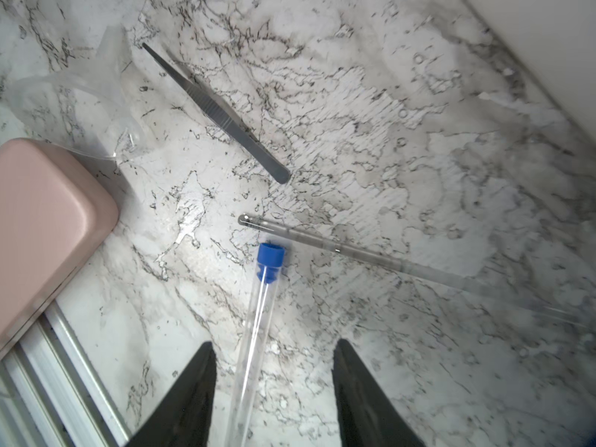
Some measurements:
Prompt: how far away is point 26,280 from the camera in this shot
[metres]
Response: About 0.130 m.

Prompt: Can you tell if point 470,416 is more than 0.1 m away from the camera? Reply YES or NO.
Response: YES.

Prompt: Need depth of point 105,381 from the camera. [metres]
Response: About 0.161 m.

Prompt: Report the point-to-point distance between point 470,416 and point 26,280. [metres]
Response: About 0.265 m.

